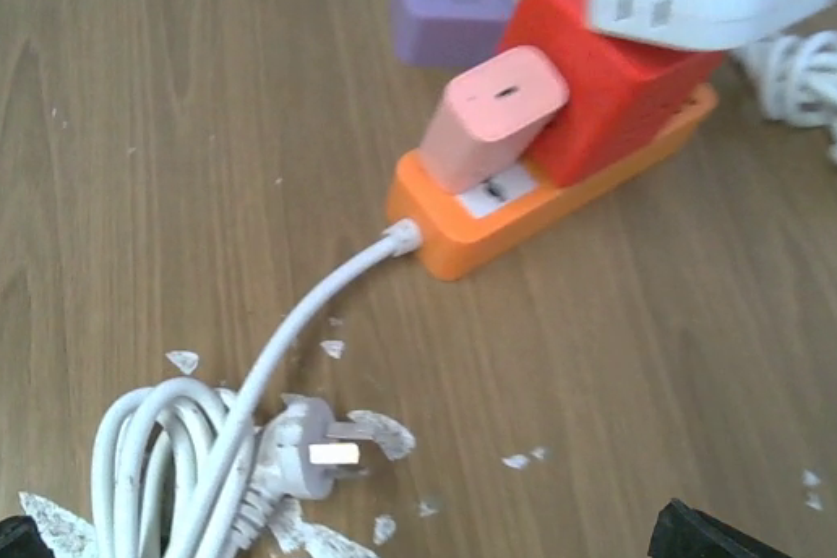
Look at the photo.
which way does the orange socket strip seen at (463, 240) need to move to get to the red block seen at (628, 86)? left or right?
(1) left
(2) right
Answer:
2
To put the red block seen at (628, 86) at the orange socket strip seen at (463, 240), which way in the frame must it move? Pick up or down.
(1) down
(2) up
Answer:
1
